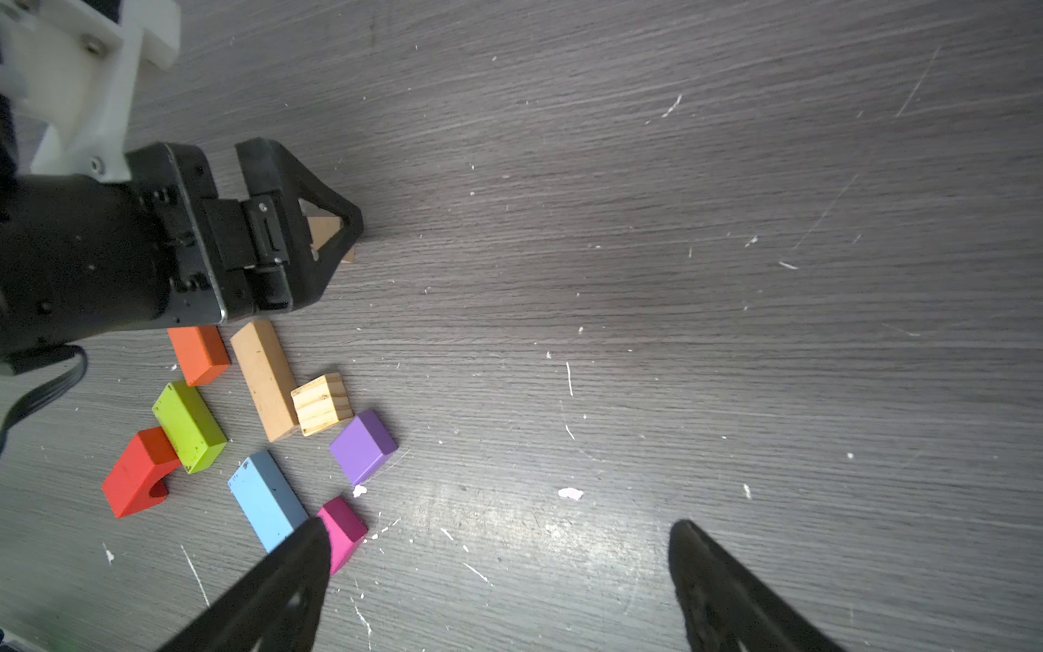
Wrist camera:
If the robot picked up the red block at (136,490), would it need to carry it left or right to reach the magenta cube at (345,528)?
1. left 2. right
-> 2.
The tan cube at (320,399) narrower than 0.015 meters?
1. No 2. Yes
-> 1.
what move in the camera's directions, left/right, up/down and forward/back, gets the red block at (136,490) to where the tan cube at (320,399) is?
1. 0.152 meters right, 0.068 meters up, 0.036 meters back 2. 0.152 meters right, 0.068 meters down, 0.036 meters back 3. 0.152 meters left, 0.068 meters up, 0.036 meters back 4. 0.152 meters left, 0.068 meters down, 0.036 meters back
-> 1.
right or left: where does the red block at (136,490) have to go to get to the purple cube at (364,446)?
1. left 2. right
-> 2.
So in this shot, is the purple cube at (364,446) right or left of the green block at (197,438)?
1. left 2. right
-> 2.
